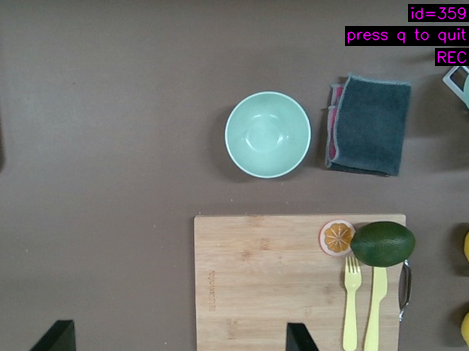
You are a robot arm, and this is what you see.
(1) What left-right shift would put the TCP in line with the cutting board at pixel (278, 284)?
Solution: Right by 12.8 centimetres
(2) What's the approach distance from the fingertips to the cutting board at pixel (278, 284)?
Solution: Approx. 39.6 centimetres
